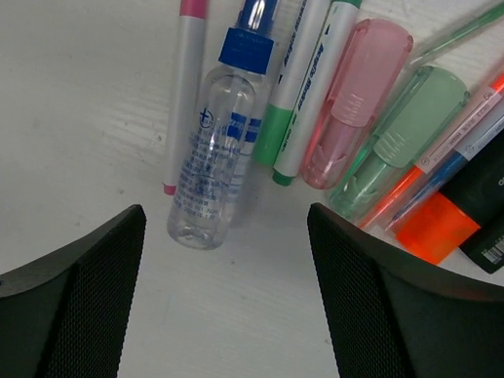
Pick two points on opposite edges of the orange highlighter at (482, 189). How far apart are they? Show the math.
Real size ~ 2.8 cm
Edge pixels: (463, 169), (502, 211)
Size in the image = sqrt((502 - 463)**2 + (211 - 169)**2) = 57 px
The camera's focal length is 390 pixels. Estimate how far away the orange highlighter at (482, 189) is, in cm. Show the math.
Distance from the camera = focal length * real size / size in the image = 390 * 2.8 / 57 = 19.2 cm
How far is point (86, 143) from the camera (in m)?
0.21
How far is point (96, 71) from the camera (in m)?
0.20
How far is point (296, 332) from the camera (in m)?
0.23
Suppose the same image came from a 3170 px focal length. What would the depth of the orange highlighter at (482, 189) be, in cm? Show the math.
Distance from the camera = focal length * real size / size in the image = 3170 * 2.8 / 57 = 155.7 cm
